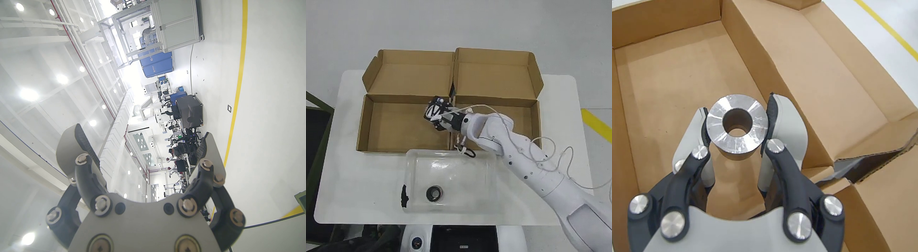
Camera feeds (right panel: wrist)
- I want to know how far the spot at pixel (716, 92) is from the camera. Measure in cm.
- The depth is 25.4 centimetres.
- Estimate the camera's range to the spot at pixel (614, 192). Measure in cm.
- Estimated at 14.8 centimetres.
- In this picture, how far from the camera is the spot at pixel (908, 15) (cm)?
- The camera is 159.0 centimetres from the spot at pixel (908, 15).
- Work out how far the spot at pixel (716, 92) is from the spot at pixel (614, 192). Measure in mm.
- ~172 millimetres
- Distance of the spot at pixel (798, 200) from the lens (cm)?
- About 7.0 centimetres from the camera.
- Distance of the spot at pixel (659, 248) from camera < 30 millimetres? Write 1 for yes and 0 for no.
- 0
